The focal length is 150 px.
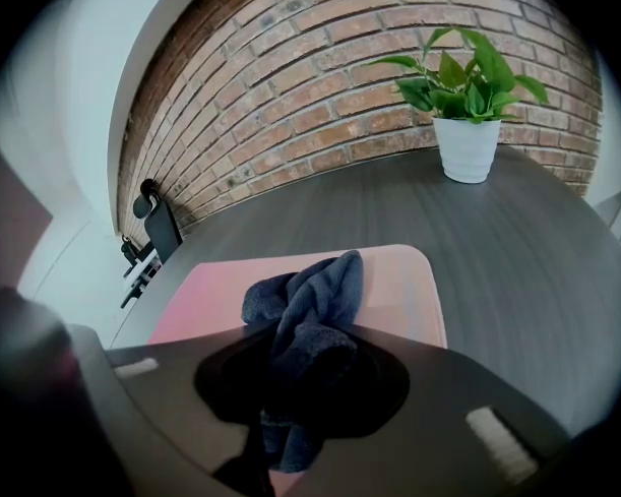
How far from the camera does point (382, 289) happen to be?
0.432ft

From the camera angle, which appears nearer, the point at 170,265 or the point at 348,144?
the point at 348,144

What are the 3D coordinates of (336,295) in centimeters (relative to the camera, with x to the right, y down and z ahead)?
(2.1, 3.7, 11.9)

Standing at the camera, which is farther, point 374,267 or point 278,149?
point 278,149

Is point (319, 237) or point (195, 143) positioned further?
point (195, 143)

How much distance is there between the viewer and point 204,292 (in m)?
0.239

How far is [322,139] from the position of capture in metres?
0.355

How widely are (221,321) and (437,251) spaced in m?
0.269

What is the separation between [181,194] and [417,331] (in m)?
1.008

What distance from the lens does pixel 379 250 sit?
0.162m

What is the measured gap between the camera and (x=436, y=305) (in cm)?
10.1

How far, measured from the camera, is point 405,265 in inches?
5.40

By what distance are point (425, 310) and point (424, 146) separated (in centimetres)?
40.7

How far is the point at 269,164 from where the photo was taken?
440 mm

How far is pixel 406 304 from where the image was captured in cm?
11.3

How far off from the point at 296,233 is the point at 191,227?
958 mm

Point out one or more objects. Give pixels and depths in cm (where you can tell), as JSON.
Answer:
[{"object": "potted green plant", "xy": [466, 98]}, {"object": "cloth", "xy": [305, 316], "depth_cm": 10.1}, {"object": "brick wall", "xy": [315, 82]}]

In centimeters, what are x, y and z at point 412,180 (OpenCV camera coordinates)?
(17.8, -11.8, 22.8)
